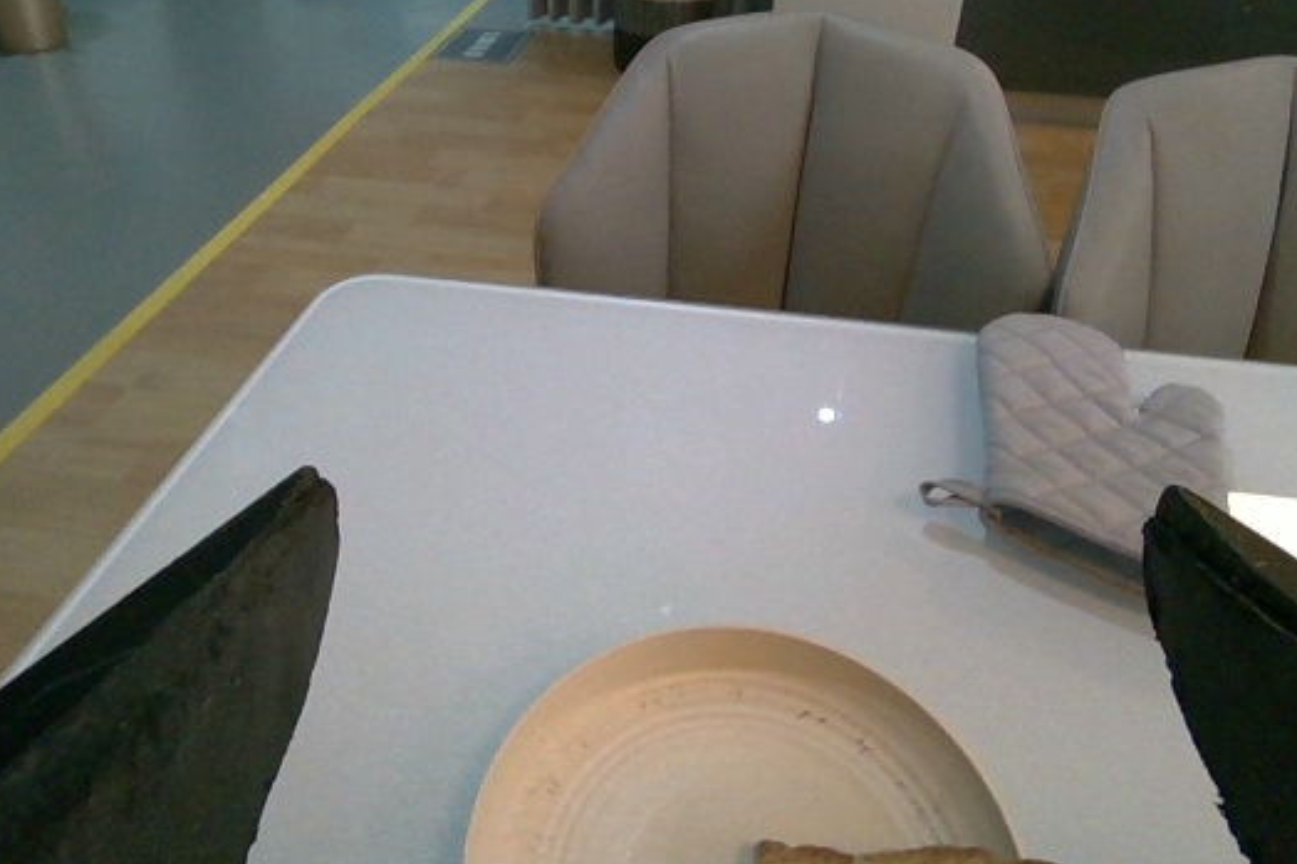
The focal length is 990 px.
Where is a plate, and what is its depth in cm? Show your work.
Pixel: (672, 763)
Edge pixels: (498, 755), (964, 755)
Apparent span = 964 - 498 = 466 px
True span ~ 19.8 cm
Distance = focal length * true span / apparent span = 990 * 19.8 / 466 = 42.1 cm
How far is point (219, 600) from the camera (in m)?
0.08
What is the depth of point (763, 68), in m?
0.85
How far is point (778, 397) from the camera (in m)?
0.72
